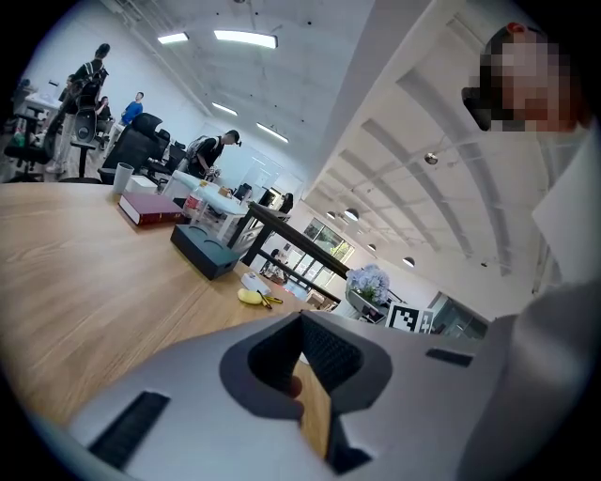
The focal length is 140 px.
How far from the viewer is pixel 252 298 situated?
47.4 cm

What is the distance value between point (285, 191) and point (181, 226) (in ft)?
17.043

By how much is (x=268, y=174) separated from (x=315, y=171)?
280.6 centimetres

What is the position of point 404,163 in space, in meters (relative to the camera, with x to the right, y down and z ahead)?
(2.514, -1.862, 2.702)

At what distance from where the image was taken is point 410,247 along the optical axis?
560.2cm

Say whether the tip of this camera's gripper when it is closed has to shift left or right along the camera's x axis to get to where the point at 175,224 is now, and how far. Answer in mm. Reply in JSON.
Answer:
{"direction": "left", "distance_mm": 592}

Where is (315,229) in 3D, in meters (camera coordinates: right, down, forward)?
(0.834, -0.589, 7.097)

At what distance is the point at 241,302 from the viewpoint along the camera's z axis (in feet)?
1.480

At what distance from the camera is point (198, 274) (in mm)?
419

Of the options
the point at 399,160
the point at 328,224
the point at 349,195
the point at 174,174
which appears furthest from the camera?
the point at 328,224

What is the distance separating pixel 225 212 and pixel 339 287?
25.201ft

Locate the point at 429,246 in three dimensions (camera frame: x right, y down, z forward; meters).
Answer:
(5.496, 0.222, 4.761)

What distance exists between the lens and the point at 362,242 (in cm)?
731.9

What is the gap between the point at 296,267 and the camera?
338.08 inches

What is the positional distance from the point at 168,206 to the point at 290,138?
18.135 feet

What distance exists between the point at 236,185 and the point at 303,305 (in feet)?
17.854

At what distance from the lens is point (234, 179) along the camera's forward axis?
4875 mm

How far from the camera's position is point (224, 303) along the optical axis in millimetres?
398

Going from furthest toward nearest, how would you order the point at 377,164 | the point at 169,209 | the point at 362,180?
the point at 362,180, the point at 377,164, the point at 169,209

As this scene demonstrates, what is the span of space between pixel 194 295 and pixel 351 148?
4.871m

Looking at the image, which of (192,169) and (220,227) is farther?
(220,227)

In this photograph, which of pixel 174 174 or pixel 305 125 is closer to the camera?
pixel 174 174

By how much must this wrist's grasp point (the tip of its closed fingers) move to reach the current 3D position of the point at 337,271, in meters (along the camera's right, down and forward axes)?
(0.259, 0.155, 0.854)

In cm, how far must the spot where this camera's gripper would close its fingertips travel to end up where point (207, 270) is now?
46.1

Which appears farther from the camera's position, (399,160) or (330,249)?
(330,249)

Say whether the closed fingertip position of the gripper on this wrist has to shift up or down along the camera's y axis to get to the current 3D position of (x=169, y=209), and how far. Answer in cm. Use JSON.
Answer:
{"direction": "up", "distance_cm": 20.3}

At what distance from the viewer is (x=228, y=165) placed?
4.758 meters
